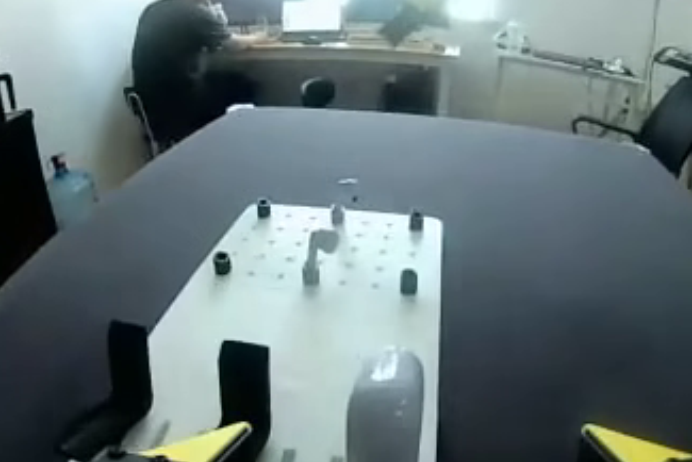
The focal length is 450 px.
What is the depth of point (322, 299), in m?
0.257
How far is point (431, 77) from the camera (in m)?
2.000
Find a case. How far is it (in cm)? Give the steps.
Position in the image: (388, 418)
Opposite edges: (348, 426), (420, 431)
Apparent size = √((420 − 348)² + (431 − 426)²) = 72 px
Actual size ≈ 2.1 cm
Depth = focal length × actual size / apparent size = 450 × 2.1 / 72 = 13.1 cm
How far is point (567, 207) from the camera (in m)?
0.409
